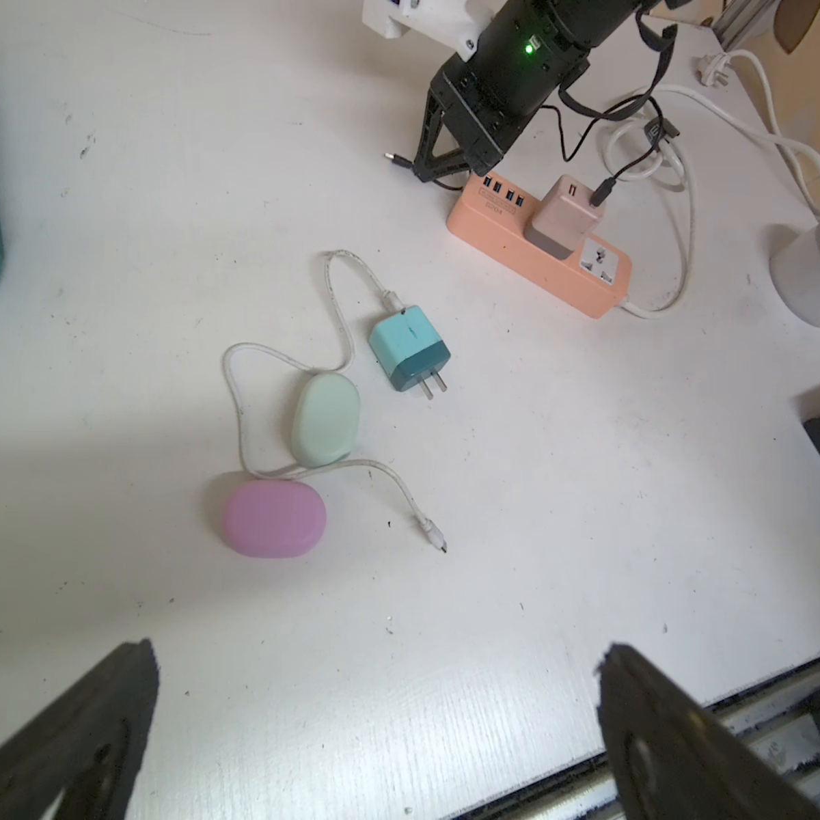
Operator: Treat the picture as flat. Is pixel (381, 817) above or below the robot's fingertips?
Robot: below
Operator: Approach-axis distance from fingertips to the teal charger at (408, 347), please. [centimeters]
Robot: 23.2 cm
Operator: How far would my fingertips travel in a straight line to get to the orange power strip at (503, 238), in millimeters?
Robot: 346 mm
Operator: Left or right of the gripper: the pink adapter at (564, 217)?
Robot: right
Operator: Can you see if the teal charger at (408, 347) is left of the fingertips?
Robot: no
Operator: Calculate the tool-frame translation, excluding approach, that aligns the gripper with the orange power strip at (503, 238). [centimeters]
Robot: 10.4 cm right / 3.5 cm up
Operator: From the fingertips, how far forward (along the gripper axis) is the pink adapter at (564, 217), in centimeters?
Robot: 29.3 cm
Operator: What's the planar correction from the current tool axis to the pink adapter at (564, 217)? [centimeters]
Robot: 13.8 cm right / 5.4 cm up
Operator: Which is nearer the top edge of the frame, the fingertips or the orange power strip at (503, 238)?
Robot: the orange power strip at (503, 238)
